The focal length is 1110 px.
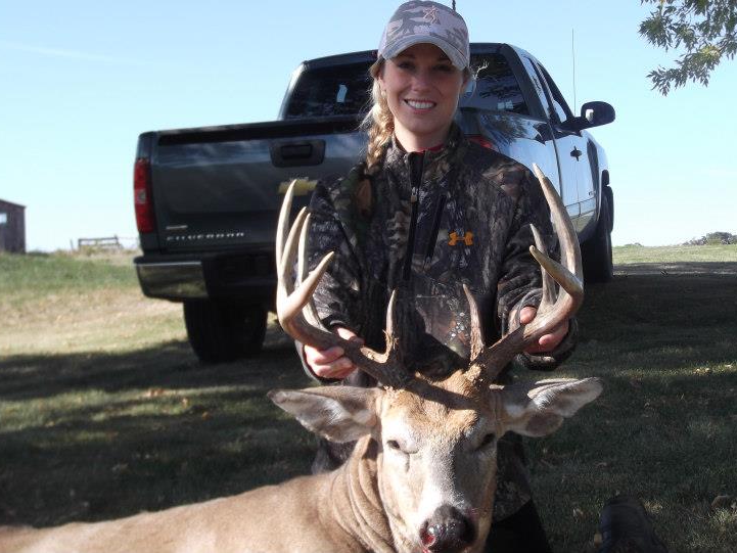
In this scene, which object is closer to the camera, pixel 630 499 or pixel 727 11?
pixel 630 499

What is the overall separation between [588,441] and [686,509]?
1203 millimetres

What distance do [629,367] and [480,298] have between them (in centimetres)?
486

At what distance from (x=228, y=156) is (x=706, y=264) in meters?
12.2

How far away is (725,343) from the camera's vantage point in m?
9.35

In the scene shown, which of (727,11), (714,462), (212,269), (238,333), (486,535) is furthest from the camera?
(727,11)

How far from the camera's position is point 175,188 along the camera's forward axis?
834 centimetres

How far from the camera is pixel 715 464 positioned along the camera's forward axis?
19.2ft

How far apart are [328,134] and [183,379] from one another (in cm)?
281

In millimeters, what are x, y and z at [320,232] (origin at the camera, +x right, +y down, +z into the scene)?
(-167, -153, 3883)

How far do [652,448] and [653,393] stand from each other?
131cm

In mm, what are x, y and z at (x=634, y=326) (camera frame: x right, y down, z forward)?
(2570, 484, 10727)

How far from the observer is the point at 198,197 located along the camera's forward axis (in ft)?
27.4

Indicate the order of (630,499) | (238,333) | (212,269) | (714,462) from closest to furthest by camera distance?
(630,499) → (714,462) → (212,269) → (238,333)

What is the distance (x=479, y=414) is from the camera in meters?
3.43

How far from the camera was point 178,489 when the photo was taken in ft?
20.2

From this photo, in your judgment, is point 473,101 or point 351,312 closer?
point 351,312

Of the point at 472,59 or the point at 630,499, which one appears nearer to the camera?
the point at 630,499

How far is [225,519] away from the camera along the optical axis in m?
3.64

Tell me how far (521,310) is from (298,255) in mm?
749

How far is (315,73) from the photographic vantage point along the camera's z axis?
30.9 ft

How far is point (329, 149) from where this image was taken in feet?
25.8

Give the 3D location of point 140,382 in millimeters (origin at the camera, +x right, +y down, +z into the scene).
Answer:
(-1999, 932, 9783)
